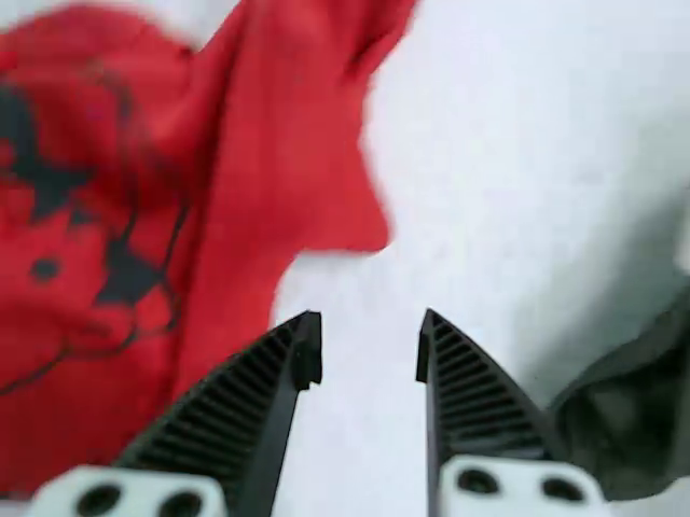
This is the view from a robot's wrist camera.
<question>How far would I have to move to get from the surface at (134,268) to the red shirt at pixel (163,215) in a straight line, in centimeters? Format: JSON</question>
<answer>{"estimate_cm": 2.4}</answer>
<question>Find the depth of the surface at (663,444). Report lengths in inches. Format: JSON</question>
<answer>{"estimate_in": 7.4}</answer>
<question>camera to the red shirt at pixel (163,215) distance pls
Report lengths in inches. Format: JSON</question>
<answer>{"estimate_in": 7.7}</answer>
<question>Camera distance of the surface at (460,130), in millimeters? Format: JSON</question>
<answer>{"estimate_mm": 196}</answer>
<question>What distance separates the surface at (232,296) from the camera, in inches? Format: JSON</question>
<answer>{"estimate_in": 7.0}</answer>
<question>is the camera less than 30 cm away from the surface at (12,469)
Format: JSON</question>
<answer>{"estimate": true}</answer>
